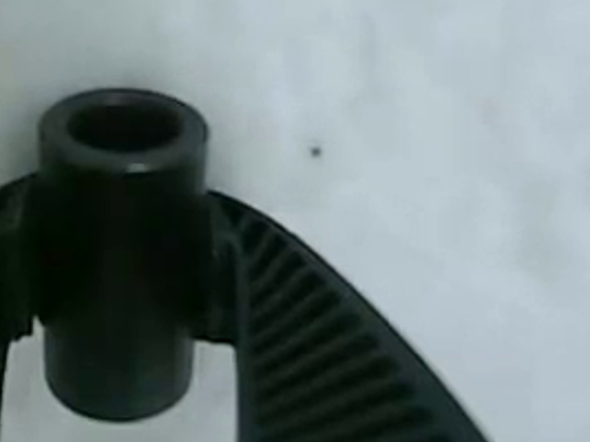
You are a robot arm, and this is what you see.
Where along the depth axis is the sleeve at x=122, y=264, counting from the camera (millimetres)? 114 mm
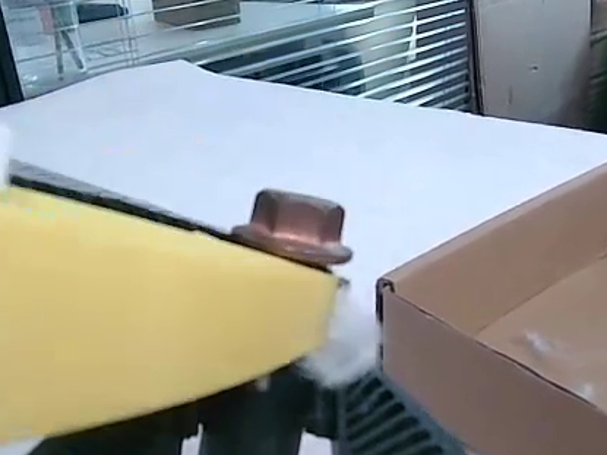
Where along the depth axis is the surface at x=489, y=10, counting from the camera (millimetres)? 919 mm
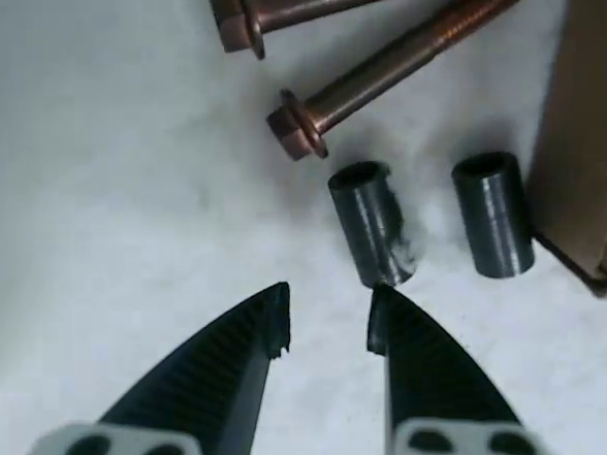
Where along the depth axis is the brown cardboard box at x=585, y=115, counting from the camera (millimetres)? 117 mm
